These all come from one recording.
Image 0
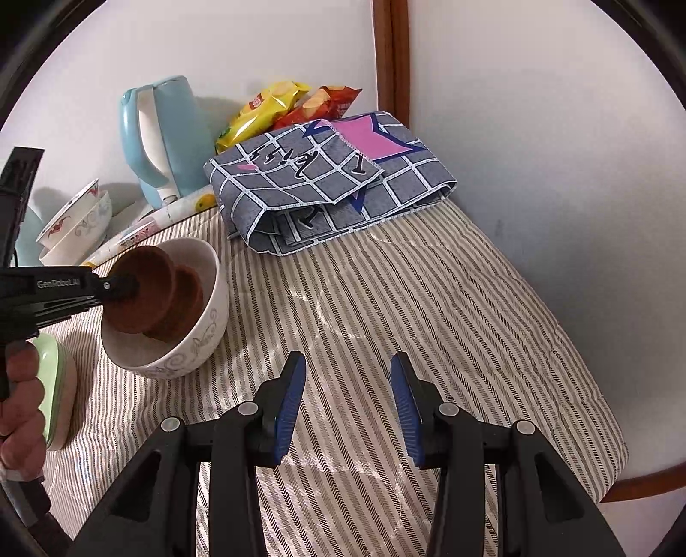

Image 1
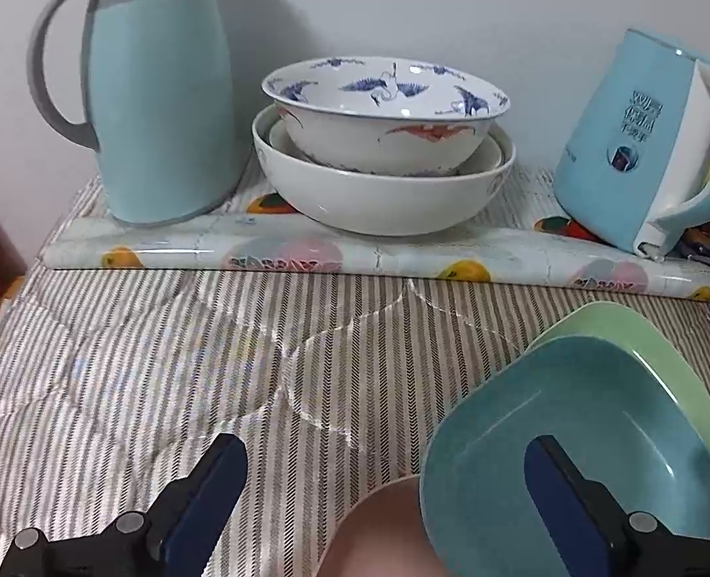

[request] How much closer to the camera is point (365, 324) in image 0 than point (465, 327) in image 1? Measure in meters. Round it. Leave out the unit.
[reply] 0.05
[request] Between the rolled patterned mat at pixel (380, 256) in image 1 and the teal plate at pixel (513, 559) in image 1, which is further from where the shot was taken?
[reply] rolled patterned mat
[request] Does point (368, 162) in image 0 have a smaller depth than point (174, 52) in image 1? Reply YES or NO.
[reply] NO.
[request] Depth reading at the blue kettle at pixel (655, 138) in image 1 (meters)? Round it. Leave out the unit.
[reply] 0.24
